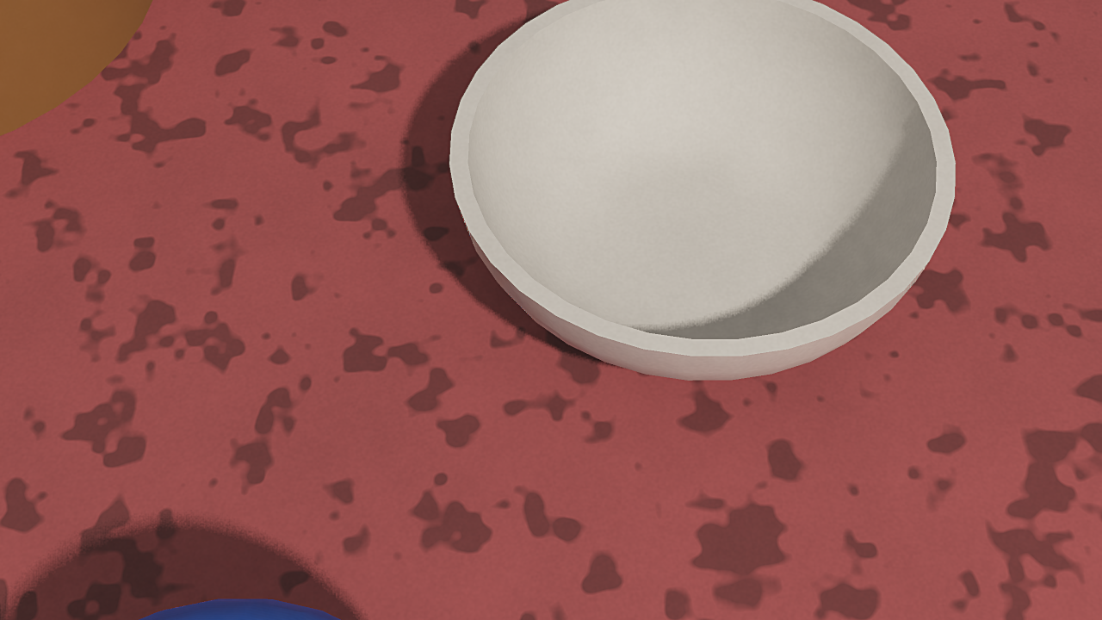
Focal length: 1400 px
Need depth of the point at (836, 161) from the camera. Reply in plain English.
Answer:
Approximately 0.251 m.
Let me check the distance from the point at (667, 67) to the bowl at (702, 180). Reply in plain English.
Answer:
Roughly 0.022 m in a straight line.
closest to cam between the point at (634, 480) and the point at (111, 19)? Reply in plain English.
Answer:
The nearer one is the point at (634, 480).
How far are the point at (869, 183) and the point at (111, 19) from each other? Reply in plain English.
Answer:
approx 0.150 m
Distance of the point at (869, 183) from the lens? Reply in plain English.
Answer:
Estimated at 0.245 m.
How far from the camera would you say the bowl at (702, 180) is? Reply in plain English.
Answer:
Somewhere near 0.257 m.
